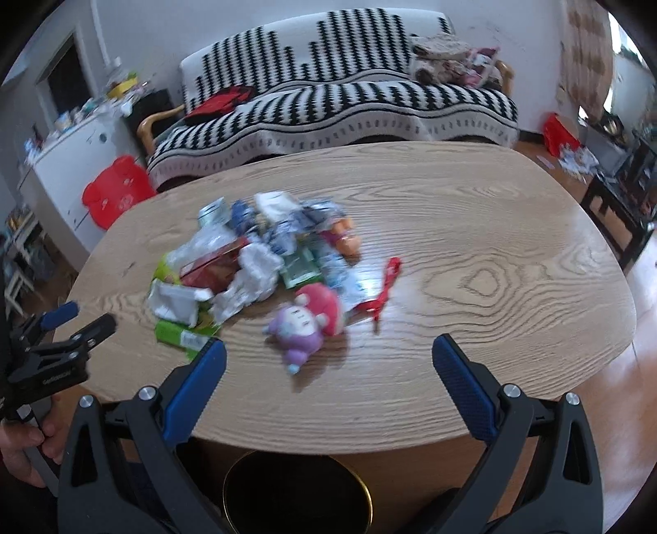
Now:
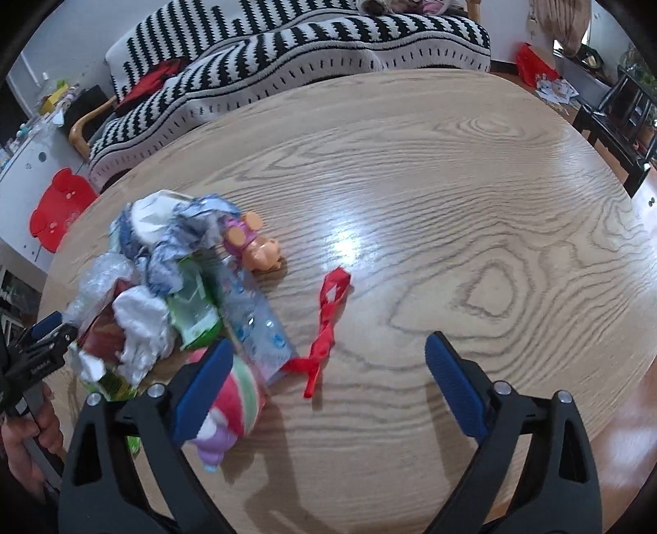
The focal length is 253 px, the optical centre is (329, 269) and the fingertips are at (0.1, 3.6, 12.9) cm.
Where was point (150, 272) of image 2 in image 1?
[275, 237]
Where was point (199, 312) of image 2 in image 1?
[296, 274]
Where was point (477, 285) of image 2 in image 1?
[474, 278]
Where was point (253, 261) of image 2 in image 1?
[344, 246]
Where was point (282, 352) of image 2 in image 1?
[362, 293]
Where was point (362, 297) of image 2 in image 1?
[406, 276]
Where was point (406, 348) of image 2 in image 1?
[431, 305]
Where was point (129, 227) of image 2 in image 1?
[245, 211]
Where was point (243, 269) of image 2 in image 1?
[336, 250]
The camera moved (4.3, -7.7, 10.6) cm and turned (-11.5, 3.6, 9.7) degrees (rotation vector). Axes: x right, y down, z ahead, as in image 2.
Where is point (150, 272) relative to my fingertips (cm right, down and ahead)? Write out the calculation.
Same point in image 1: (275, 237)
Lens distortion: too large to triangulate
Depth ≈ 14.9 cm
Right of the camera ≈ -12.9 cm
Down from the camera ≈ 0.2 cm
From the fingertips = (right, down, depth) − fingertips = (-12.9, 0.2, 14.9) − (0.1, 3.6, 12.9) = (-13.0, -3.4, 2.0) cm
Would closing now pinch that exact spot? no
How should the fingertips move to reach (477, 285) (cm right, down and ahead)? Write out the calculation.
Same point in image 1: (474, 278)
Lens distortion: large, but it has little effect on this depth
Corrected for the turn = (474, 278) rotated by (11.5, -3.6, -9.7) degrees = (452, 204)
Parallax in y = 204 − 285 = -81 px
Pixels from centre = 204 − 269 = -65 px
Depth = (focal length × move down − pixels from centre × move ahead) / parallax = (253 × (-7.7) − (-65) × 10.6) / (-81) = (-1948.1 − (-689)) / (-81) = -1259.1 / (-81) = 15.5 cm
Right of the camera ≈ 10.3 cm
Down from the camera ≈ 1.1 cm
From the fingertips = (right, down, depth) − fingertips = (10.3, 1.1, 15.5) − (0.1, 3.6, 12.9) = (10.2, -2.5, 2.6) cm
Would closing now pinch that exact spot? no
